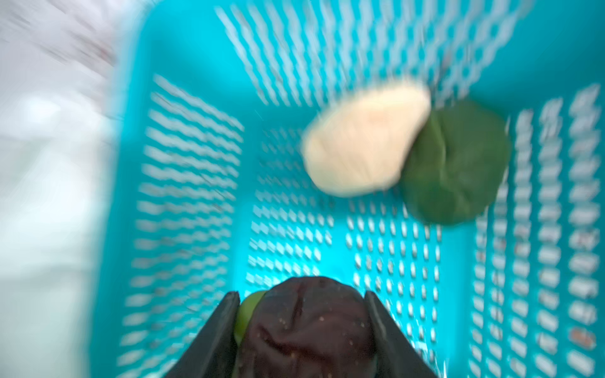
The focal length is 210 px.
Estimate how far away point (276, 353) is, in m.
0.07
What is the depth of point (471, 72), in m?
0.14
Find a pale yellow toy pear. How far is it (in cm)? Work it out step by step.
Position in the image: (358, 139)
Opposite edges: (303, 160), (423, 126)
Size in pixels = sqrt((423 - 303)^2 + (160 - 126)^2) = 125 px
Actual size ≈ 7.9 cm
Depth = focal length * actual size / size in pixels = 210 * 7.9 / 125 = 13.3 cm
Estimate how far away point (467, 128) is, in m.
0.13
